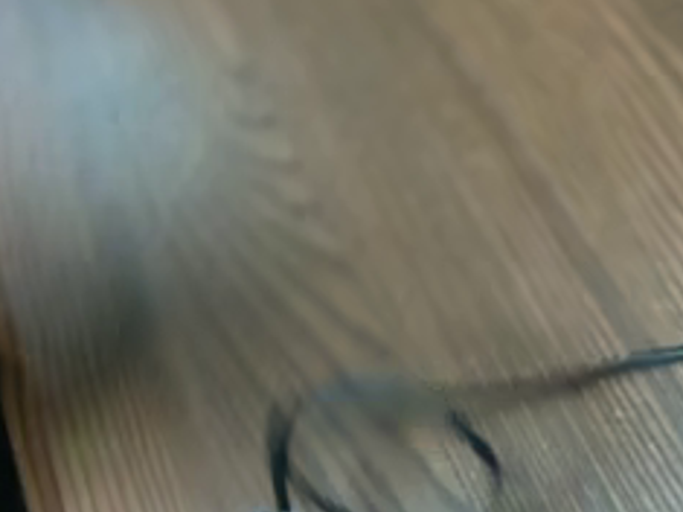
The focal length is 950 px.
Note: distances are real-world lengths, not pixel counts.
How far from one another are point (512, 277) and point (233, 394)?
14.1cm

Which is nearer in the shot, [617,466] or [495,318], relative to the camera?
[617,466]

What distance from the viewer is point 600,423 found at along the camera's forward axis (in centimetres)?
33.3

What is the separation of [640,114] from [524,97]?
0.176ft

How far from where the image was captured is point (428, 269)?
394mm

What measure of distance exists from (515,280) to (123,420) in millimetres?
208

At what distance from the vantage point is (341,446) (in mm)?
393

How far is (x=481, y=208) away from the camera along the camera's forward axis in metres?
0.388

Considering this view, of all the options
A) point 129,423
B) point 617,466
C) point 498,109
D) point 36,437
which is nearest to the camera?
point 617,466

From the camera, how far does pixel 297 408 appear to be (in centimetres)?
41.2

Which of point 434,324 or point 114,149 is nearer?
point 434,324

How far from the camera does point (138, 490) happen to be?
1.478 feet

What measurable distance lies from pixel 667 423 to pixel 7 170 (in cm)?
42.0

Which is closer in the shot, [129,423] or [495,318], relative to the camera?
[495,318]

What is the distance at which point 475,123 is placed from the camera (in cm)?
40.2

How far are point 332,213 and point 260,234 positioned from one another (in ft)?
0.136

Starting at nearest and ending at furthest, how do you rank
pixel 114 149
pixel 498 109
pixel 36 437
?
pixel 498 109
pixel 36 437
pixel 114 149

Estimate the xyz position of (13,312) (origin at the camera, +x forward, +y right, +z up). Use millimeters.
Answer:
(539, -173, -30)

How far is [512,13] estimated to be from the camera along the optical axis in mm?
409

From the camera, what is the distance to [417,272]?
398 mm

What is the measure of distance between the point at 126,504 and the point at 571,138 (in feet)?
0.854

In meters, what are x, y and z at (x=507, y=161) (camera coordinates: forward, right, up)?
(0.387, 0.070, 0.039)

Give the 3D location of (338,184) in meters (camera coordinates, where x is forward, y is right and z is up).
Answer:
(0.436, 0.000, 0.033)
